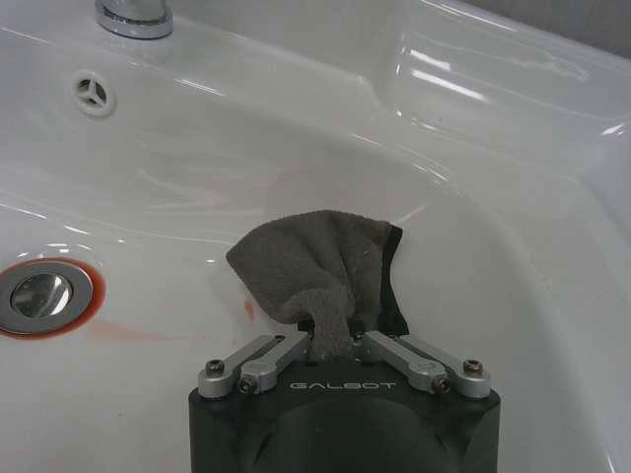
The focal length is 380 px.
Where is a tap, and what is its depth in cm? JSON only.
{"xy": [132, 19], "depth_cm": 24.5}
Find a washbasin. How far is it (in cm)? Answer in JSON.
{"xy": [128, 186], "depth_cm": 27.1}
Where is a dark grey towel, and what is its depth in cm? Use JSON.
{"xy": [316, 265], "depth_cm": 20.7}
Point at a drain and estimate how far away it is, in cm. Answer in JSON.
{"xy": [91, 93], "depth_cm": 23.9}
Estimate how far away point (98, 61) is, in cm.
23.1
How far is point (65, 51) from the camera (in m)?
0.230
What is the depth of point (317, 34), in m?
0.287
